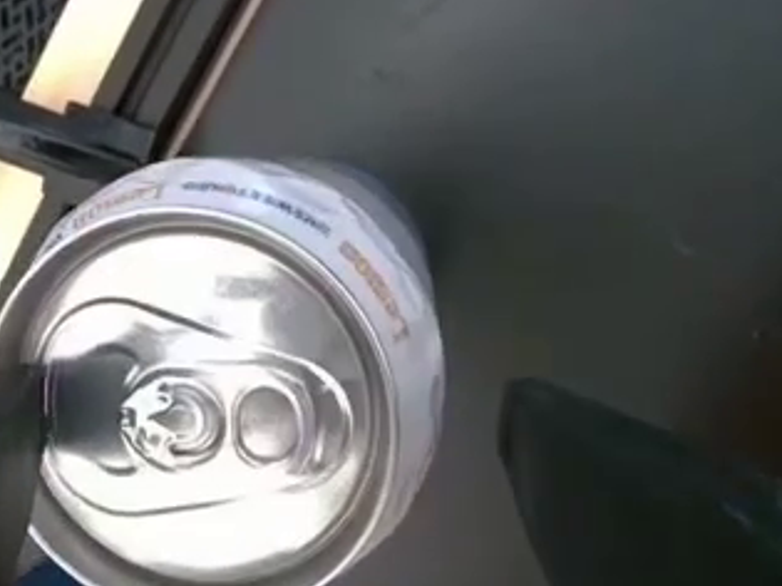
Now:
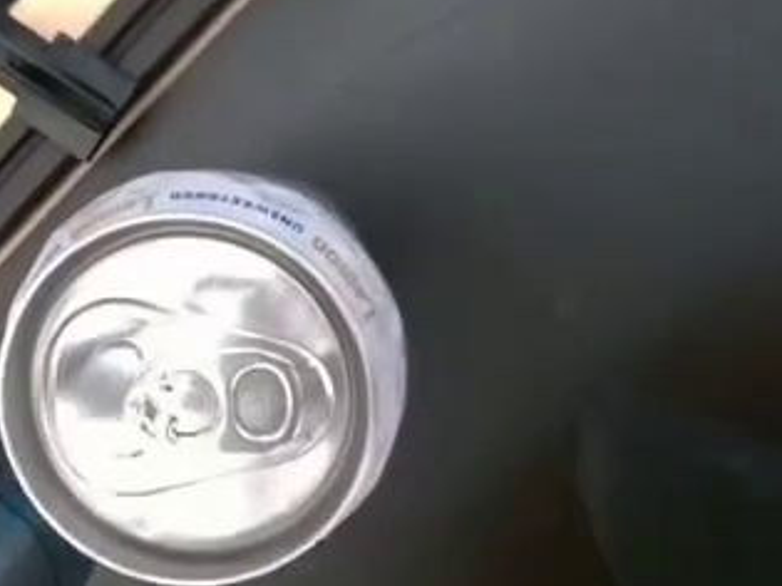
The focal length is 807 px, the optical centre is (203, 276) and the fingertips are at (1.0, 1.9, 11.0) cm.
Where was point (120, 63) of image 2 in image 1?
[136, 116]
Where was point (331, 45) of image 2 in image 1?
[349, 37]
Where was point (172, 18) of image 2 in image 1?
[180, 53]
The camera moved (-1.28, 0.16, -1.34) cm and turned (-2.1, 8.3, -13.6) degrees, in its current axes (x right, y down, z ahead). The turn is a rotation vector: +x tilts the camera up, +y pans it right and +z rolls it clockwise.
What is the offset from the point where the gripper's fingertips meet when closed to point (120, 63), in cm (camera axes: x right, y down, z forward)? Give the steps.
Same point in image 1: (136, 116)
Lens distortion: small
With the camera's turn undone = (136, 116) rotated by (2.1, -8.3, 13.6) degrees = (61, 56)
Shift in x = 61 − 120 = -59 px
Pixels from centre = 61 − 203 = -142 px
Depth = (focal length × move right − pixels from centre × move ahead) / shift = (807 × (-1.28) − (-142) × (-1.34)) / (-59) = (-1032.96 − 190.28) / (-59) = -1223.24 / (-59) = 20.7 cm
Right of the camera = (x − centre x) × depth / focal length = (120 − 203) × 20.7 / 807 = -2.1 cm
Down from the camera = (y − centre y) × depth / focal length = (63 − 276) × 20.7 / 807 = -5.5 cm
Offset = (right, down, depth) − fingertips = (-2.1, -5.5, 20.7) − (1.0, 1.9, 11.0) = (-3.1, -7.4, 9.7) cm
Would closing now pinch that exact spot? no
